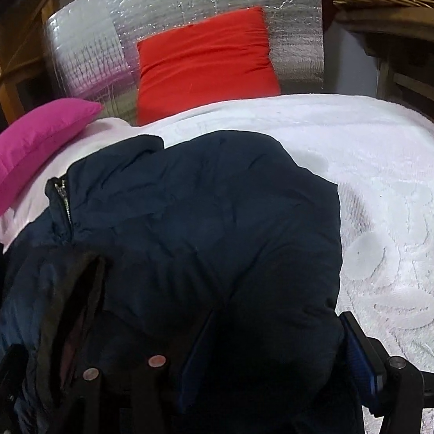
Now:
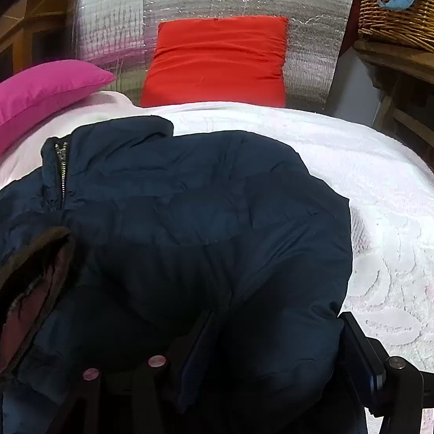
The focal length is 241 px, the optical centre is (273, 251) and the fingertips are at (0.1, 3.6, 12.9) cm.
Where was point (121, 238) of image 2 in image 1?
[122, 260]
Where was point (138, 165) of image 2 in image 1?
[130, 186]
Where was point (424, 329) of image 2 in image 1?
out of view
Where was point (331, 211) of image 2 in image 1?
[314, 201]
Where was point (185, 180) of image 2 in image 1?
[173, 191]
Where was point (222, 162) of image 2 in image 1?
[204, 167]
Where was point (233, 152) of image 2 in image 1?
[214, 154]
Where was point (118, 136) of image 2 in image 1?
[109, 163]
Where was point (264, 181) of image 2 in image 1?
[246, 179]
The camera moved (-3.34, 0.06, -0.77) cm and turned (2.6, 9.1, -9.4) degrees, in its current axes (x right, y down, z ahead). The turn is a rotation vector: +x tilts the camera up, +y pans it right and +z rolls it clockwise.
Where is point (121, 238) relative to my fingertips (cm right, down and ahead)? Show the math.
In image 1: (122, 260)
Lens distortion: too large to triangulate
Estimated depth ≈ 14.0 cm
Right of the camera ≈ -10.4 cm
Down from the camera ≈ -0.9 cm
Offset = (right, down, depth) − fingertips = (-10.4, -0.9, 14.0) − (0.1, 3.6, 12.9) = (-10.5, -4.5, 1.1) cm
If I closed now, would that point be between the fingertips? no
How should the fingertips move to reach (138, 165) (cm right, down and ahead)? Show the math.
In image 1: (130, 186)
Lens distortion: noticeable, but triangulation still works here
Without the rotation = (130, 186) rotated by (-2.6, -9.1, 9.4) degrees = (89, 163)
Shift in x = 89 − 138 = -49 px
Pixels from centre = 89 − 273 = -184 px
Depth = (focal length × move right − pixels from centre × move ahead) / shift = (241 × (-3.34) − (-184) × (-0.77)) / (-49) = (-804.94 − 141.68) / (-49) = -946.62 / (-49) = 19.3 cm
Right of the camera ≈ -12.9 cm
Down from the camera ≈ -8.2 cm
Offset = (right, down, depth) − fingertips = (-12.9, -8.2, 19.3) − (0.1, 3.6, 12.9) = (-13.0, -11.8, 6.4) cm
If I closed now, would that point be between the fingertips? no
